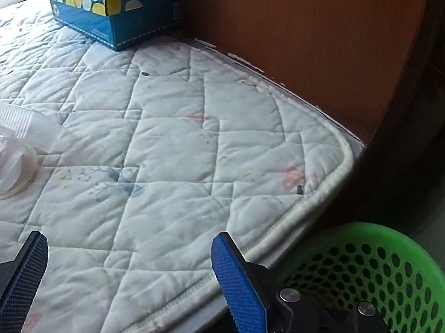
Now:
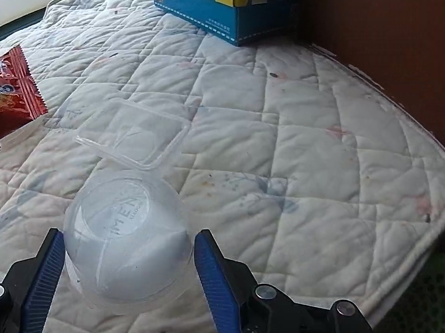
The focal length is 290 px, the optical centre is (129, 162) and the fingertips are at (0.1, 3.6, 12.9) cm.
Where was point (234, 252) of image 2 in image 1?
[82, 233]
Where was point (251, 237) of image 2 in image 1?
[97, 220]
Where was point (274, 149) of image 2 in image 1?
[129, 142]
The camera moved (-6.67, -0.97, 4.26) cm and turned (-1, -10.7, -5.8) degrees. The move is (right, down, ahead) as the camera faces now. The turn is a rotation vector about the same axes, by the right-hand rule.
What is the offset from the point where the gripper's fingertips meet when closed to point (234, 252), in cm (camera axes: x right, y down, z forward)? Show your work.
Same point in image 1: (82, 233)
Lens distortion: too large to triangulate
Depth by eye ≈ 16.9 cm
Right of the camera ≈ 6.7 cm
Down from the camera ≈ 5.8 cm
Offset = (right, down, depth) − fingertips = (6.7, 5.8, 16.9) − (0.1, 3.6, 12.9) = (6.6, 2.2, 4.0) cm
Would the fingertips close on that exact spot? no
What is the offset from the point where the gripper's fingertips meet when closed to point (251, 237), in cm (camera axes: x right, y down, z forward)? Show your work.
Same point in image 1: (97, 220)
Lens distortion: too large to triangulate
Depth by eye ≈ 17.2 cm
Right of the camera ≈ 7.9 cm
Down from the camera ≈ 4.9 cm
Offset = (right, down, depth) − fingertips = (7.9, 4.9, 17.2) − (0.1, 3.6, 12.9) = (7.8, 1.3, 4.3) cm
Would the fingertips close on that exact spot? no
